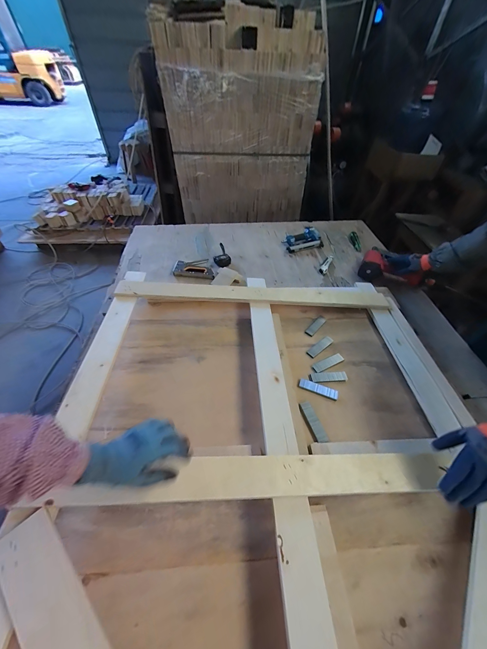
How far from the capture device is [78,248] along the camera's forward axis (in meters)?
2.063

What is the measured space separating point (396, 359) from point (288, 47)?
1.850m

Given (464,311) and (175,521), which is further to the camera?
(464,311)

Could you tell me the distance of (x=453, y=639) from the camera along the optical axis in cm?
39.9

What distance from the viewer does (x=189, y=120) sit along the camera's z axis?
1550 mm

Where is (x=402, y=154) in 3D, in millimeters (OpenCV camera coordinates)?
(1133, -1214, 1774)

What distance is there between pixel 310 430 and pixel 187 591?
379mm

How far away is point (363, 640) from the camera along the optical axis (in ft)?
1.328

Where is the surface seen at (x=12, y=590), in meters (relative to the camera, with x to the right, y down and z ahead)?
(-0.321, 0.370, 0.346)

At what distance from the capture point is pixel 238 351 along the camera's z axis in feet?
2.531

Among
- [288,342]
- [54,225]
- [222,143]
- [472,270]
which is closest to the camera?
[288,342]

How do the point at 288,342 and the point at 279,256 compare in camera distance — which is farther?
the point at 279,256

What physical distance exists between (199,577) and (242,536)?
9.4 cm

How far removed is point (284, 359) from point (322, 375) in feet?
0.386

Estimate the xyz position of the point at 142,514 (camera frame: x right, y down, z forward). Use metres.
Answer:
(-0.204, 0.383, 0.500)

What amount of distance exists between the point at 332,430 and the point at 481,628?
1.111 feet

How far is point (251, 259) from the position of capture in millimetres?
1149

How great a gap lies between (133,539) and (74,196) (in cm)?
243.5

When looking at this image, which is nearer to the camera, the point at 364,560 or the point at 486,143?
the point at 364,560

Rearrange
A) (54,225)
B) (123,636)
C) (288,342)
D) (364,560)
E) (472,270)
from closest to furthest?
(123,636), (364,560), (288,342), (472,270), (54,225)

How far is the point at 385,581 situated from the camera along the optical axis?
1.474 ft

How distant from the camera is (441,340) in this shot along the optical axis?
870mm

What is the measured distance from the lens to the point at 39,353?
149.3 centimetres
